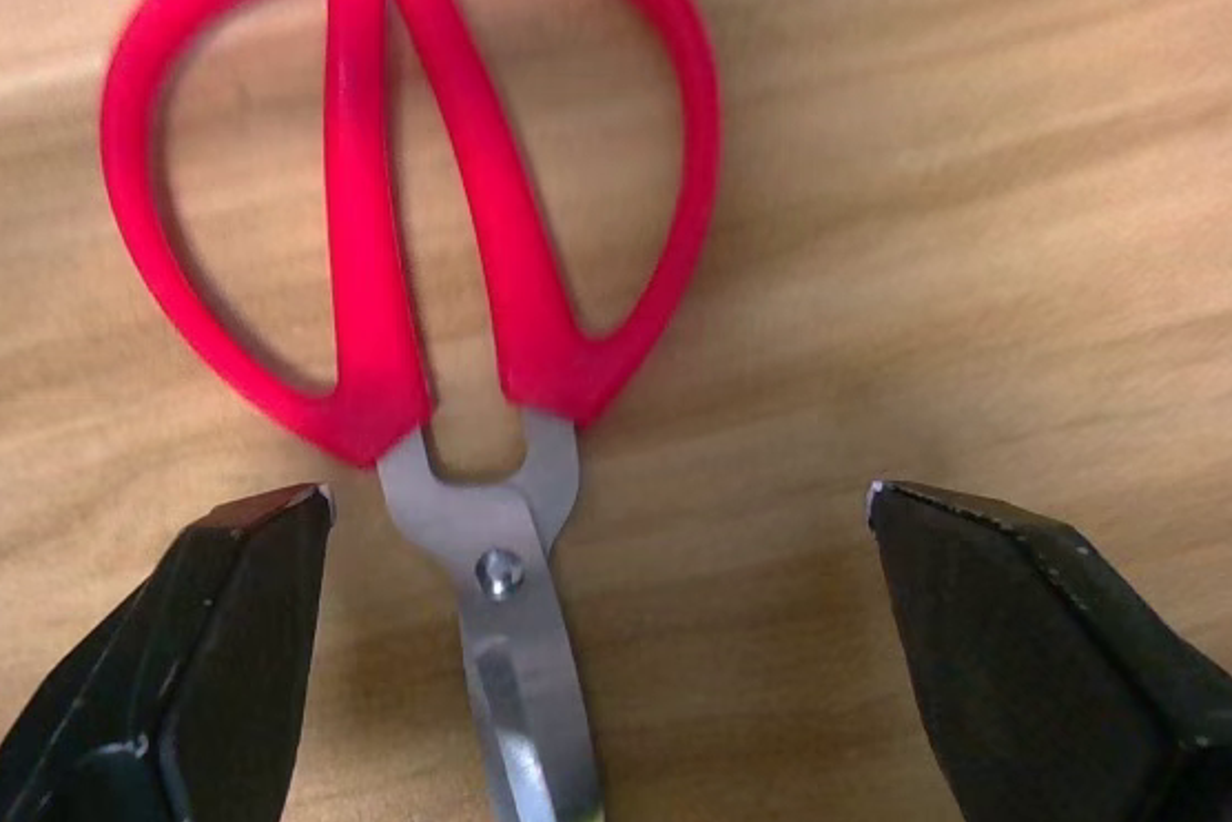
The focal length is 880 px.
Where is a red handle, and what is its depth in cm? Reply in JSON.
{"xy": [561, 368], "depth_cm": 11.9}
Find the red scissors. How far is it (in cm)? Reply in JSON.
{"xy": [493, 535], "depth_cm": 11.6}
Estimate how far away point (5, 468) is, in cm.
12.2
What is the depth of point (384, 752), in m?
0.112
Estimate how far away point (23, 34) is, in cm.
13.7
